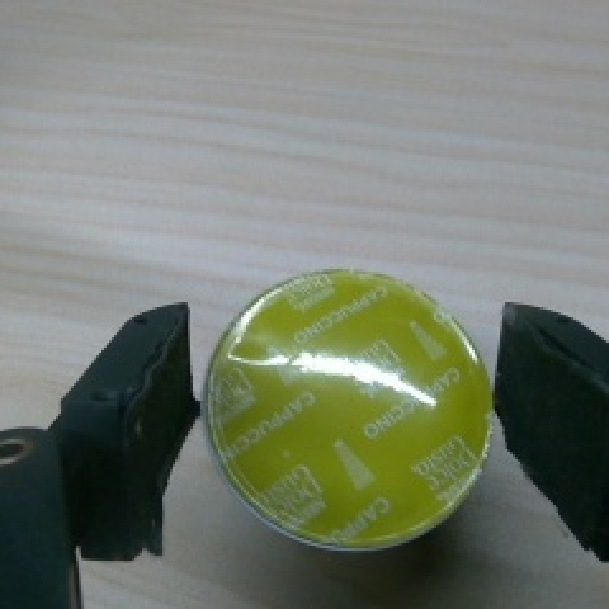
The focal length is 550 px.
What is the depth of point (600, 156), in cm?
16.9
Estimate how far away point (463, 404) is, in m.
0.084
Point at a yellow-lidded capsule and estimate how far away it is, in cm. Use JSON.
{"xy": [348, 409], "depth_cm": 8.4}
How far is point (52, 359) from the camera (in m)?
0.150
